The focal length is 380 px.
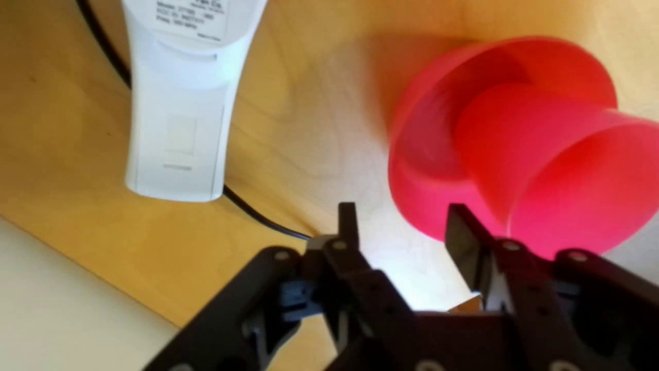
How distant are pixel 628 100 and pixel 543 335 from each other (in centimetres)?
22.9

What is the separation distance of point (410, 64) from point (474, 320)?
0.510 ft

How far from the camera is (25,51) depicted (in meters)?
0.187

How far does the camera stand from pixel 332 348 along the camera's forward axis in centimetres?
35.3

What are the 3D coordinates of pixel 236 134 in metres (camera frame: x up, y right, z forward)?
(0.031, -0.057, 0.223)

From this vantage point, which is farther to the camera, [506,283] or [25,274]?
[25,274]

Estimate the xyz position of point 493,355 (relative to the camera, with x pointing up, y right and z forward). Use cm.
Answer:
(-3.7, 3.5, 8.3)

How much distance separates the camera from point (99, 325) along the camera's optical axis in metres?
0.302

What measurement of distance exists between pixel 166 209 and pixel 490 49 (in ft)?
0.715

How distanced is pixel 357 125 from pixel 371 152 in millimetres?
22

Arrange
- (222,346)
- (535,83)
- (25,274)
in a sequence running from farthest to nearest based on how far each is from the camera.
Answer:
1. (25,274)
2. (535,83)
3. (222,346)

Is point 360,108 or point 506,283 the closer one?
point 506,283

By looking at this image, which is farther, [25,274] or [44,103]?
[25,274]

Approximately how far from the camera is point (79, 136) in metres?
0.215

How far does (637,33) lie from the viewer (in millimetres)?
213

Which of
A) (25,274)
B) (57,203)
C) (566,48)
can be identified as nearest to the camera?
(566,48)

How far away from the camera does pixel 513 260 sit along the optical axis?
0.118 meters

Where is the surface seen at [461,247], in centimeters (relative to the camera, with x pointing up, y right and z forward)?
(-2.5, 5.4, 15.7)

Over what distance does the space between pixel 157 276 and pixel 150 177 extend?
128mm

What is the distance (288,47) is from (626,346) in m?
0.183

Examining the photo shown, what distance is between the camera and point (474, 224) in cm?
14.7

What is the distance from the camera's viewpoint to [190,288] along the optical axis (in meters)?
0.290

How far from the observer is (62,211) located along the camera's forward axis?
24.1cm
